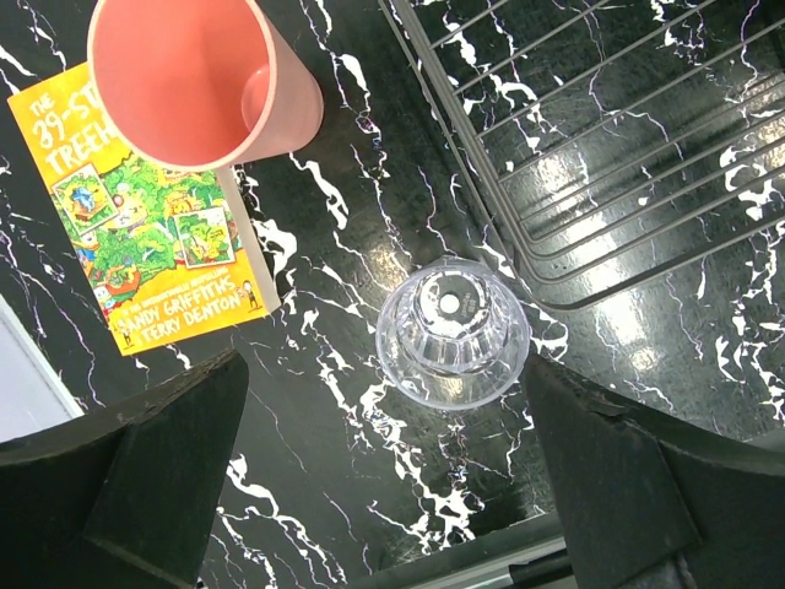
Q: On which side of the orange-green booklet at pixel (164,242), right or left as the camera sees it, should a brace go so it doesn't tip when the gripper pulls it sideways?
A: right
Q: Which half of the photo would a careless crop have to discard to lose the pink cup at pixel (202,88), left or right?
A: left
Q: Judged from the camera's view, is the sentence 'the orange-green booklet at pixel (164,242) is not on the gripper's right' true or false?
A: true
